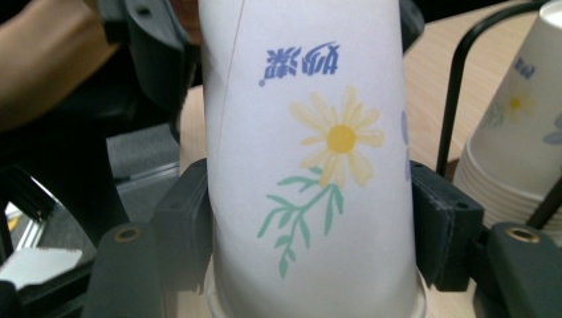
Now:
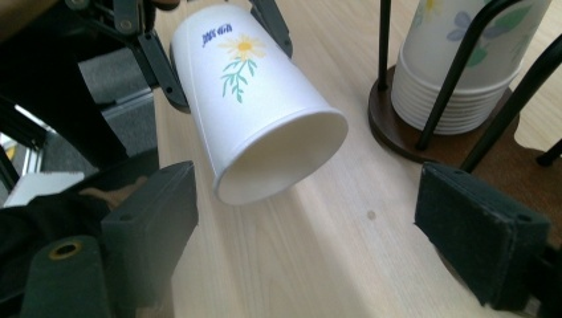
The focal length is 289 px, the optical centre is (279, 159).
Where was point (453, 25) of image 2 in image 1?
[553, 127]
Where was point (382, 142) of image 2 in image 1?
hidden
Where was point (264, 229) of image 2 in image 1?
out of view
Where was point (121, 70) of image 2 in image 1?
[140, 148]
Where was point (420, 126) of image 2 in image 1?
hidden
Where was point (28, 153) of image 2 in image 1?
[30, 224]
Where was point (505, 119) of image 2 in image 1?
out of view
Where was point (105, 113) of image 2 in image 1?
[118, 187]
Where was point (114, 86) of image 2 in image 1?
[131, 162]
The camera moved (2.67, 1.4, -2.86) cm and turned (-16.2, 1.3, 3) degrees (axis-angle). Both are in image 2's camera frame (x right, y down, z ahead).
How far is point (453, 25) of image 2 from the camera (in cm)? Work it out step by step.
Match in image 1: (553, 127)
Lens distortion: small
Without the rotation = (553, 127) rotated by (16.2, -1.3, -3) degrees = (558, 25)
Shift in x = 558 − 453 = 105 px
Pixels from centre = 558 − 279 = 279 px
Depth = (focal length × move right − pixels from centre × move ahead) ÷ shift = (289 × 2.67 − 279 × (-2.86)) ÷ 105 = (771.63 − (-797.94)) ÷ 105 = 1569.57 ÷ 105 = 14.9 cm
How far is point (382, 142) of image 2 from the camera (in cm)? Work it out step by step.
Match in image 1: hidden, so can't triangulate
Estimated depth ≈ 23.0 cm
